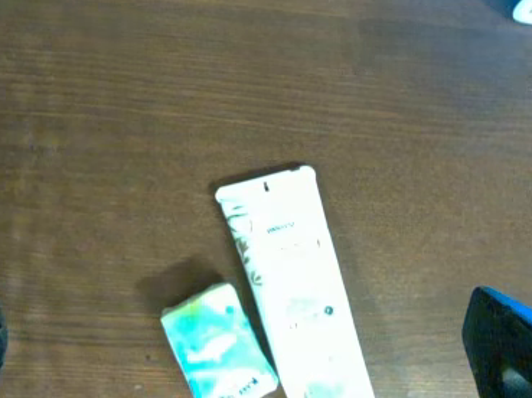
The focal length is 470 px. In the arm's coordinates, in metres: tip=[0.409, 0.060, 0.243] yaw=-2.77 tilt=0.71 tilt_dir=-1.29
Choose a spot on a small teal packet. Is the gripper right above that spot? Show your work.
Small teal packet: pixel (222, 359)
Spot straight below the gripper: (209, 285)
Error right in the image ≈ 0.010 m
Error up in the image ≈ -0.047 m
Image right, in the arm's axes = (cos(yaw), sin(yaw)) = (cos(-2.77), sin(-2.77)) = (-0.932, -0.363)
Image up, in the arm's axes = (-sin(yaw), cos(yaw)) = (0.363, -0.932)
Move = error right × image right + error up × image up = 0.010 × (-0.932, -0.363) + (-0.047) × (0.363, -0.932) = (-0.026, 0.040) m
Goal = tip + move = (0.409, 0.060) + (-0.026, 0.040) = (0.383, 0.100) m
Length of the move = √((-0.026)² + 0.040²) = 0.048 m
Lined up (within 0.02 m)? 0.048 ≥ 0.02, so no
